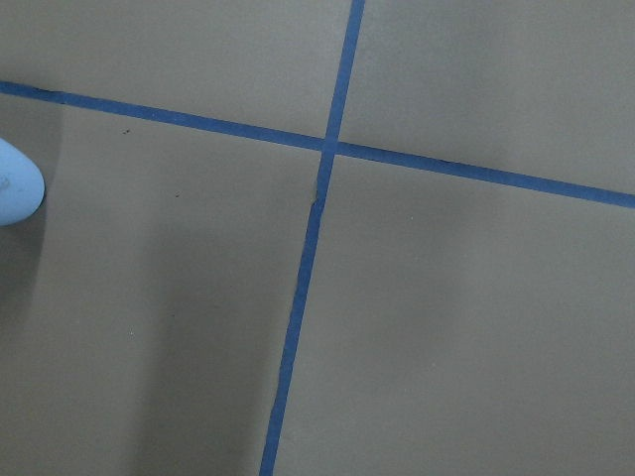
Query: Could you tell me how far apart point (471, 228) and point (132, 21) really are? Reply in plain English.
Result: A string stretched from point (471, 228) to point (132, 21) would measure 31.4 centimetres.
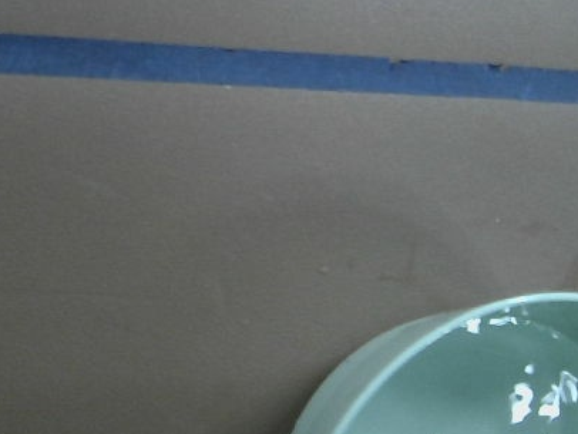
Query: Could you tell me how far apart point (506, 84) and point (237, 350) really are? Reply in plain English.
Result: A string stretched from point (506, 84) to point (237, 350) would measure 10.5 centimetres.
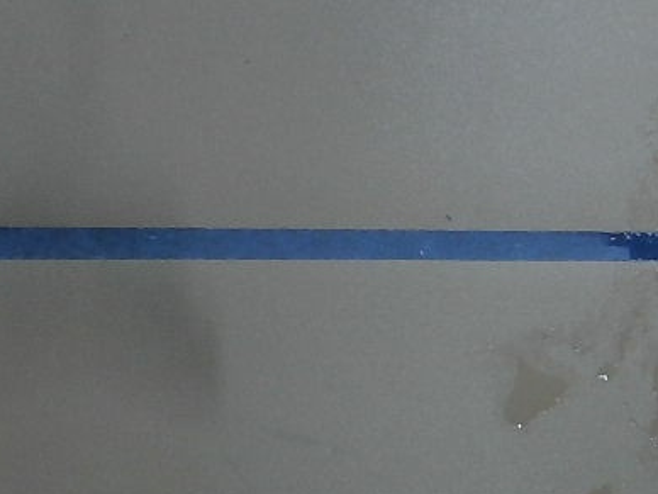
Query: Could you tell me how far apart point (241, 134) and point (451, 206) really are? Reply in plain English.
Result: A string stretched from point (241, 134) to point (451, 206) would measure 7.3 centimetres.
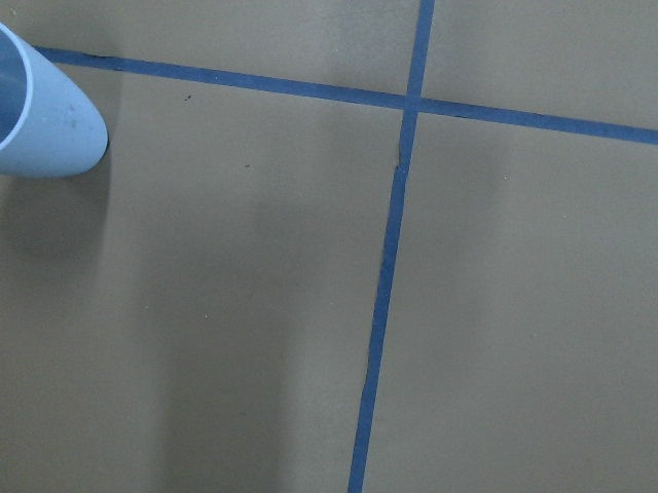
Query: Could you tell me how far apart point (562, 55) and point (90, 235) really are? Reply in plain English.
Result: A string stretched from point (562, 55) to point (90, 235) would measure 36.3 centimetres.
